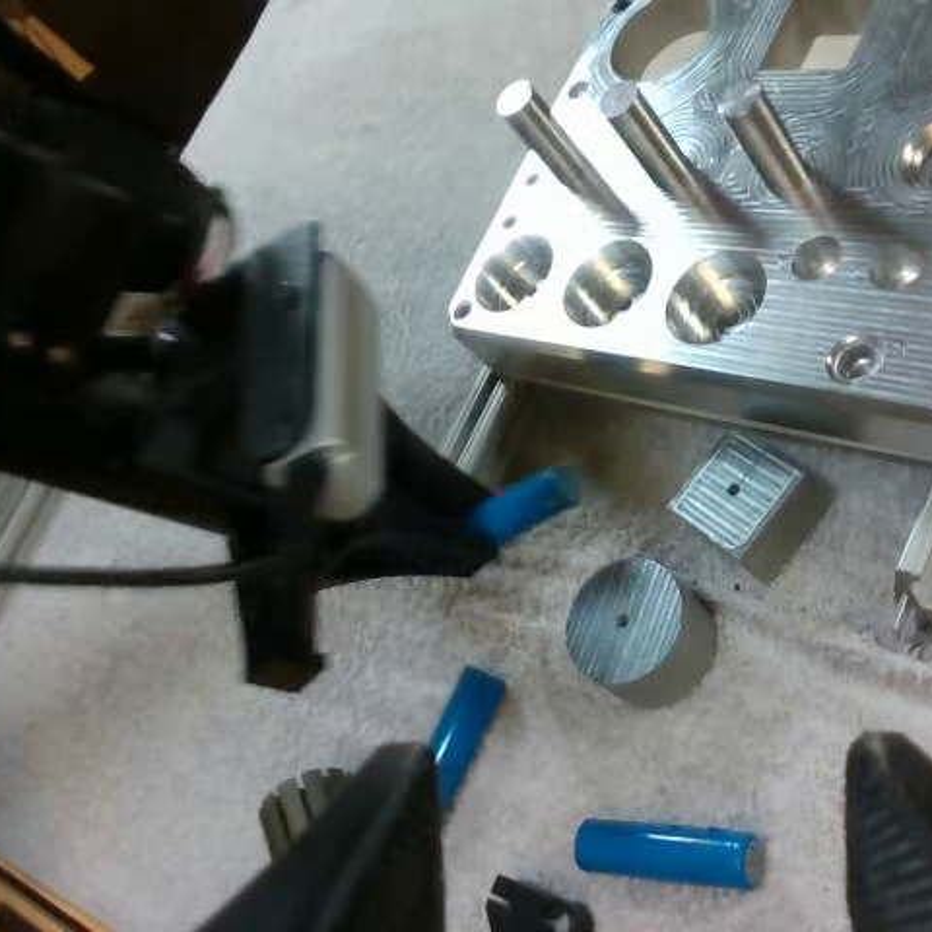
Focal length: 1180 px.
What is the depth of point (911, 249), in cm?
40.0
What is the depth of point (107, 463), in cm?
38.1
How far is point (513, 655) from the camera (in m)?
0.486
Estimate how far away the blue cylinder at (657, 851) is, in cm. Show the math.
Actual size ≈ 6.6 cm
Edge pixels: (575, 844), (762, 861)
Size in the image = √((762 − 575)² + (861 − 844)²) = 188 px
Distance from the camera = focal length × actual size ÷ size in the image = 1180 × 6.6 ÷ 188 = 41.4 cm
